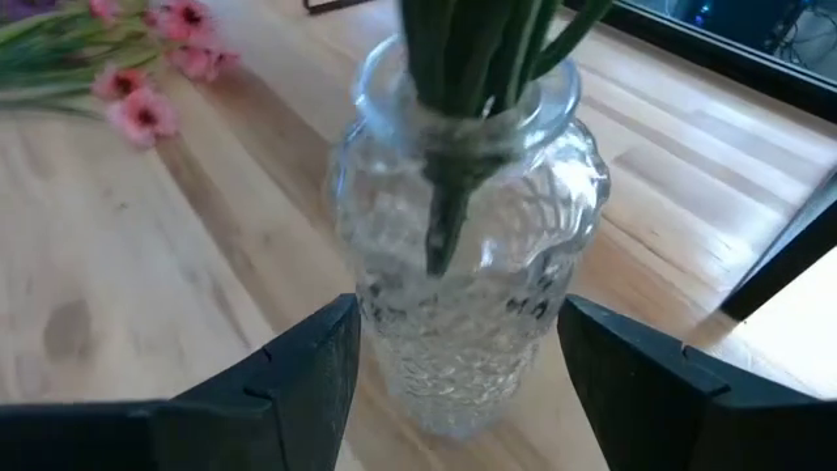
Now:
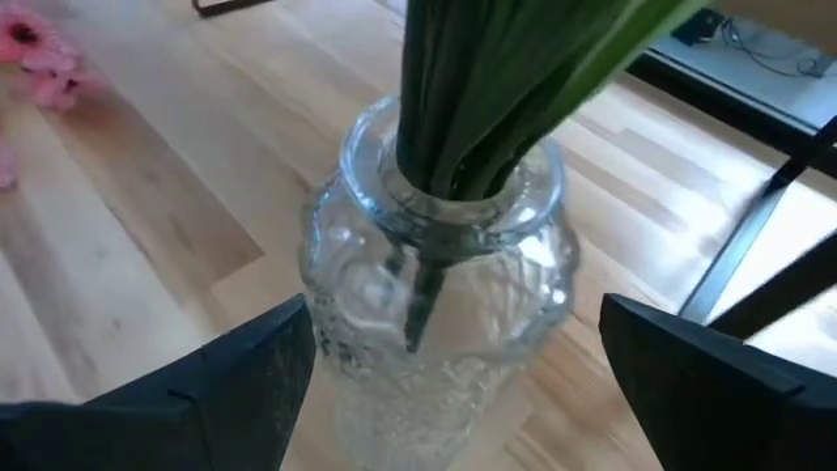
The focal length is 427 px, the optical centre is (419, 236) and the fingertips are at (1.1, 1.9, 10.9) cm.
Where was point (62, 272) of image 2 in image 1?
[226, 205]
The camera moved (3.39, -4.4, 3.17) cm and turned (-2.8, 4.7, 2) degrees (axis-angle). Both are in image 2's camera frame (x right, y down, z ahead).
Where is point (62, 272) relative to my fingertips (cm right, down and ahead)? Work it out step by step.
Match in image 1: (226, 205)
Lens distortion: small
Corrected for the turn = (226, 205) rotated by (2.8, -4.7, -2) degrees = (180, 190)
Disparity in x = 180 - 62 = 118 px
Pixels from centre = 180 - 419 = -239 px
Depth = (focal length * move right - pixels from centre * move ahead) / disparity = (427 * 3.39 - (-239) * 3.17) / 118 = (1447.53 - (-757.63)) / 118 = 2205.16 / 118 = 18.7 cm
Right of the camera ≈ -15.9 cm
Down from the camera ≈ 1.6 cm
From the fingertips = (right, down, depth) - fingertips = (-15.9, 1.6, 18.7) - (1.1, 1.9, 10.9) = (-17.0, -0.3, 7.8) cm
Between the fingers? no
